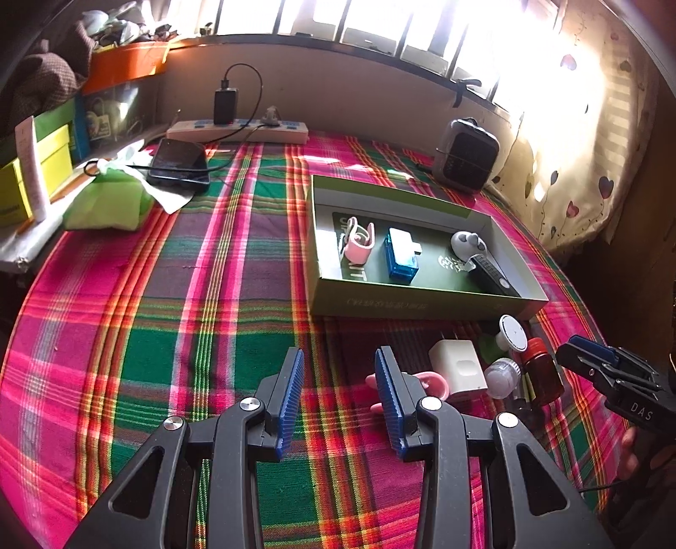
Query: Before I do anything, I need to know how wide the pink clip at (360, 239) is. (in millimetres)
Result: Roughly 25mm
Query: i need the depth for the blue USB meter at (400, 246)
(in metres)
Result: Roughly 0.224m
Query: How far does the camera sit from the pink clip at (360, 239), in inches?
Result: Roughly 8.5in
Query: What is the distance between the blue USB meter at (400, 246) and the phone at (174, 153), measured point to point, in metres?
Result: Roughly 0.301m
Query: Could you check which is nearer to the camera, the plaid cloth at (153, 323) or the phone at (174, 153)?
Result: The plaid cloth
